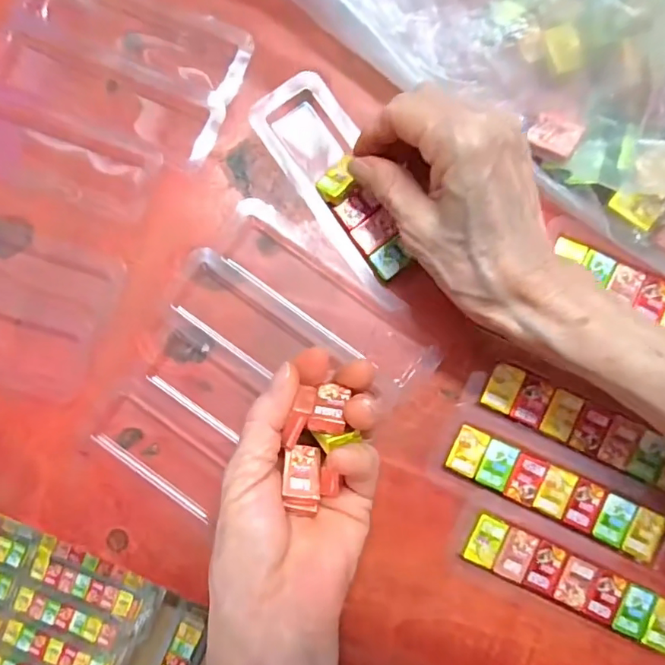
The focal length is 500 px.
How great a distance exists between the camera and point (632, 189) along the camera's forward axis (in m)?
0.287

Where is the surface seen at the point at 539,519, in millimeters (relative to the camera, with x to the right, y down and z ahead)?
(109, 100, 271)

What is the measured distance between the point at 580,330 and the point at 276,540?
0.155m

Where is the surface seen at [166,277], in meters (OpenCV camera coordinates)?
(-0.095, -0.031, 0.281)

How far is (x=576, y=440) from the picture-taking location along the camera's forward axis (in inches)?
11.00

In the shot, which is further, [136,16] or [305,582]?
[136,16]

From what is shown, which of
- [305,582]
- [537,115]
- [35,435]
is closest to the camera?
[305,582]

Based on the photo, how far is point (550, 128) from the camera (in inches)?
11.36

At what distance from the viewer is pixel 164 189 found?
288 millimetres

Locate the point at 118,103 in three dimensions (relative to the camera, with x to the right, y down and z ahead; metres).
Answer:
(-0.126, -0.132, 0.297)

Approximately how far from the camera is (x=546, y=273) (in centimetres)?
22.9

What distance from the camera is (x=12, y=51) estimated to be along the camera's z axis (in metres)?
0.294

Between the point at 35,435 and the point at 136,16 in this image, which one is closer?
the point at 35,435

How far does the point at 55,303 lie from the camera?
10.88 inches

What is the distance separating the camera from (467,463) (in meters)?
0.272

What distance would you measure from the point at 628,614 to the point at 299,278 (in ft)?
0.824

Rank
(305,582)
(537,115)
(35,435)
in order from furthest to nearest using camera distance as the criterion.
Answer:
(537,115)
(35,435)
(305,582)

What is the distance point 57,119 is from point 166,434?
0.193m

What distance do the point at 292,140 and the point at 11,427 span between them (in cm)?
22.7

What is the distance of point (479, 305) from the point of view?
0.233m

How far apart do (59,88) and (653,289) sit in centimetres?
35.3

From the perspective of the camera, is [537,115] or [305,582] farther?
[537,115]

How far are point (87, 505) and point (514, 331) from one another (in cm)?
23.8
